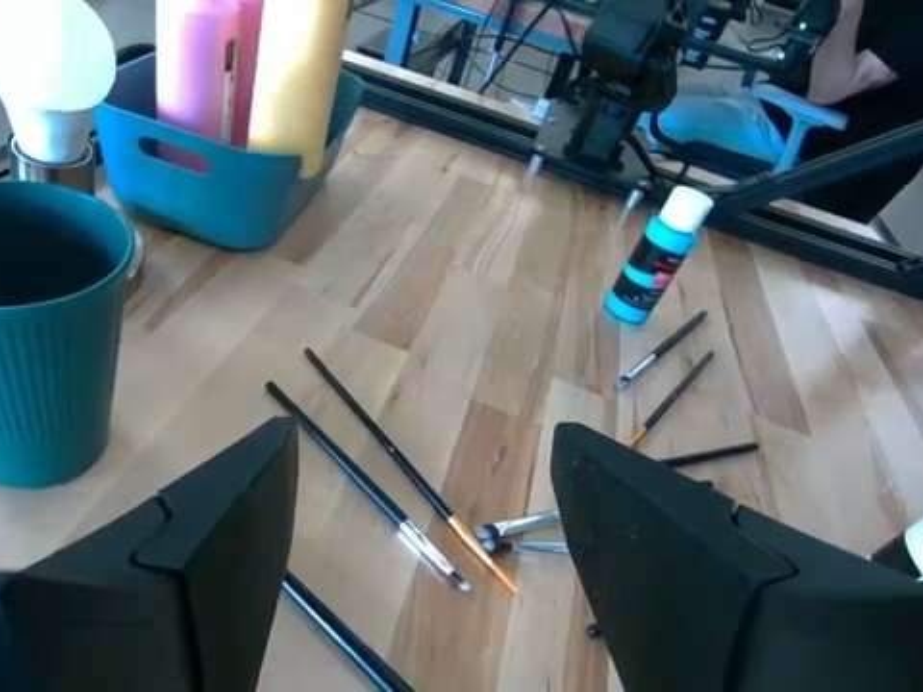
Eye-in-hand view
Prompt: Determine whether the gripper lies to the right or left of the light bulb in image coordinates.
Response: right

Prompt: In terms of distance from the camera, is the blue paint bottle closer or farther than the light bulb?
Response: farther

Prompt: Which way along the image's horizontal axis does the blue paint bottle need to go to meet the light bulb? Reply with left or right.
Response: left

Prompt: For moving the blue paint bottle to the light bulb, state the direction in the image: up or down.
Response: up

